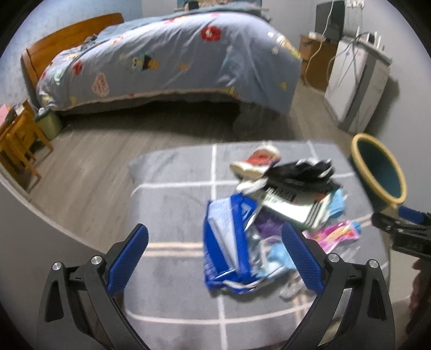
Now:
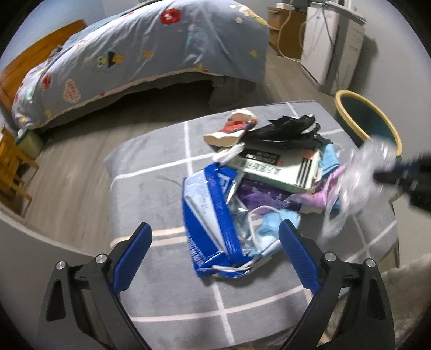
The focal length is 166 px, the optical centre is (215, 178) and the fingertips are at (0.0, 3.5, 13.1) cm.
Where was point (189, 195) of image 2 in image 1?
[213, 218]
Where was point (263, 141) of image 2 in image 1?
[284, 181]
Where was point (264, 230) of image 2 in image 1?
[272, 257]
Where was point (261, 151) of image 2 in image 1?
[280, 188]
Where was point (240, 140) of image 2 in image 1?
[264, 175]
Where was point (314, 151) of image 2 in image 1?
[325, 194]
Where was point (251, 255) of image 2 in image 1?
[258, 276]
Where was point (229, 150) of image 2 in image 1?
[253, 183]
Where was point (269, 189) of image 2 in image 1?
[282, 222]
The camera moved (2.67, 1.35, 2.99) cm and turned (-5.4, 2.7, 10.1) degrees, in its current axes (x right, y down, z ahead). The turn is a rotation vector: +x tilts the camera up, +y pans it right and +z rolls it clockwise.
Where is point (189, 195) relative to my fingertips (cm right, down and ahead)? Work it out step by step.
Same point in image 1: (213, 218)
Lens distortion: small
With the camera's turn undone = (213, 218) rotated by (5.4, -2.7, -10.1) degrees = (211, 202)
Shift in x = 211 - 189 = 22 px
Pixels from centre = 211 - 215 = -4 px
Depth = (focal length * move right - pixels from centre * move ahead) / shift = (166 * 2.67 - (-4) * 2.99) / 22 = (443.22 - (-11.96)) / 22 = 455.18 / 22 = 20.7 cm
Right of the camera = (x - centre x) * depth / focal length = (189 - 215) * 20.7 / 166 = -3.2 cm
Down from the camera = (y - centre y) * depth / focal length = (195 - 178) * 20.7 / 166 = 2.1 cm
Offset = (right, down, depth) - fingertips = (-3.2, 2.1, 20.7) - (0.0, 3.5, 13.1) = (-3.2, -1.4, 7.6) cm
Between the fingers? no
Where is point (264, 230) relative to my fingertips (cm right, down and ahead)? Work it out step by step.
Same point in image 1: (272, 257)
Lens distortion: too large to triangulate
Depth ≈ 16.8 cm
Right of the camera ≈ 5.2 cm
Down from the camera ≈ 5.7 cm
Offset = (right, down, depth) - fingertips = (5.2, 5.7, 16.8) - (0.0, 3.5, 13.1) = (5.2, 2.2, 3.7) cm
Between the fingers? no
